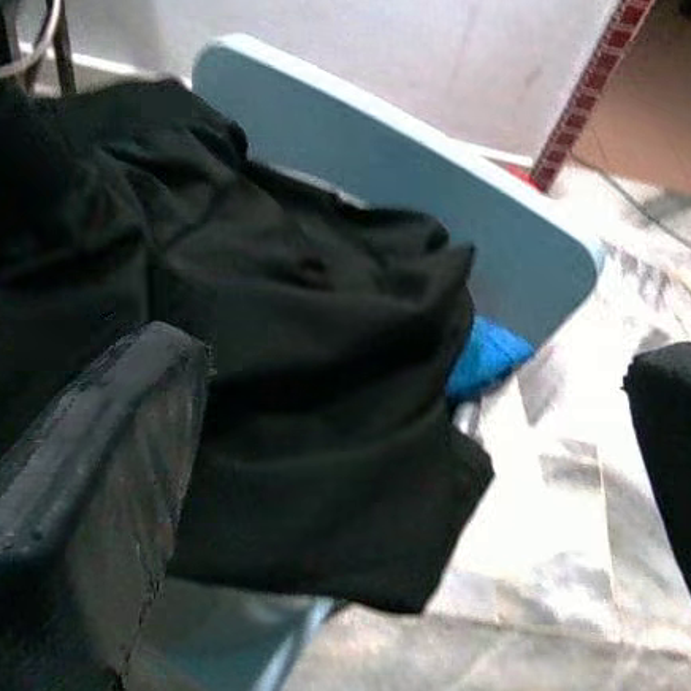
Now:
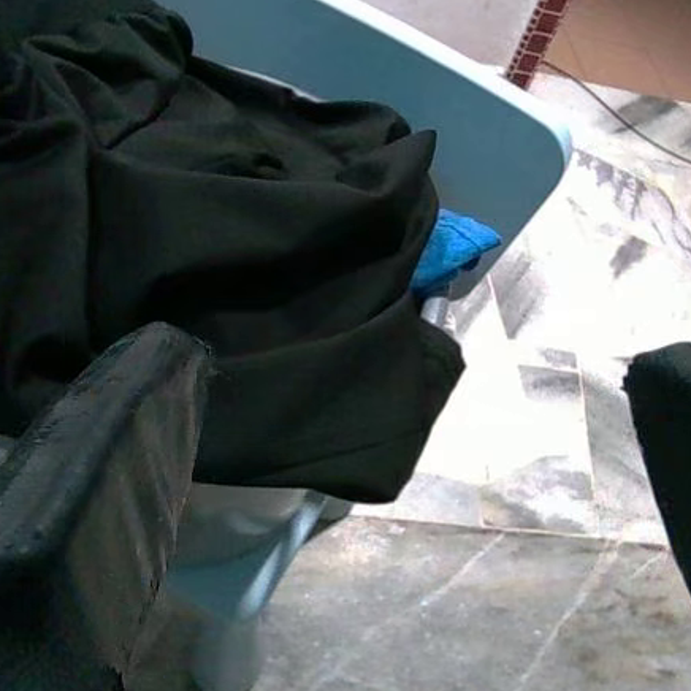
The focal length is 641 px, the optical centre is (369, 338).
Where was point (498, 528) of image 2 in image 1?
[513, 625]
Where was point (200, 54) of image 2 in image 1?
[253, 158]
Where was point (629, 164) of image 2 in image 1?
[653, 256]
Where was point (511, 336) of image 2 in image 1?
[531, 423]
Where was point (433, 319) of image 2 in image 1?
[464, 427]
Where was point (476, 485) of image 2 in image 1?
[492, 578]
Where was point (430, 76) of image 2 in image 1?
[469, 188]
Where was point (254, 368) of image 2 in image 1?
[291, 475]
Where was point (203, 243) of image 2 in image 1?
[251, 350]
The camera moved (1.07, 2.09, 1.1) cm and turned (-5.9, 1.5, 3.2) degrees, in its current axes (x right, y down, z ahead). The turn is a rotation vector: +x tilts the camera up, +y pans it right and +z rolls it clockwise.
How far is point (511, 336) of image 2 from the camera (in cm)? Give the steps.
In image 1: (531, 423)
Lens distortion: small
Without the rotation = (531, 423) rotated by (5.9, -1.5, -3.2) degrees = (515, 348)
Disparity in y = 348 - 336 = 12 px
Pixels from centre = 348 - 338 = 10 px
Depth = (focal length × move down - pixels from centre × move ahead) / disparity = (641 × 2.09 - 10 × 1.1) / 12 = (1339.69 - 11) / 12 = 1328.69 / 12 = 110.7 cm
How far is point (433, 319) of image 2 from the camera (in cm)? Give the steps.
In image 1: (464, 427)
Lens distortion: small
Without the rotation = (464, 427) rotated by (5.9, -1.5, -3.2) degrees = (449, 355)
Disparity in y = 355 - 319 = 36 px
Pixels from centre = 355 - 338 = 17 px
Depth = (focal length × move down - pixels from centre × move ahead) / disparity = (641 × 2.09 - 17 × 1.1) / 36 = (1339.69 - 18.7) / 36 = 1320.99 / 36 = 36.7 cm
